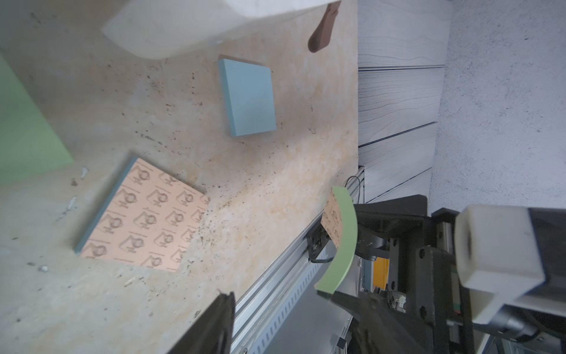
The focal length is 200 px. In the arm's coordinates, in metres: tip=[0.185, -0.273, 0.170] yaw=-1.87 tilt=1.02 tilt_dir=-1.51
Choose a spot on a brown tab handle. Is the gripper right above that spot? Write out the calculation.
Brown tab handle: pixel (321, 30)
Going straight down, the gripper lands at: (151, 232)
Offset right in the picture ≈ 0.093 m
Offset up in the picture ≈ 0.157 m
Picture right, in the arm's axes = (cos(yaw), sin(yaw)) = (cos(-1.87), sin(-1.87)) = (-0.295, -0.956)
Picture up, in the arm's axes = (-sin(yaw), cos(yaw)) = (0.956, -0.295)
Move = offset right * picture right + offset up * picture up = 0.093 * (-0.295, -0.956) + 0.157 * (0.956, -0.295) = (0.123, -0.135) m
Goal = tip + move = (0.185, -0.273) + (0.123, -0.135) = (0.308, -0.408) m
Distance to move = sqrt(0.123^2 + (-0.135)^2) = 0.183 m
Lined up (within 0.02 m)? 0.183 >= 0.02, so no
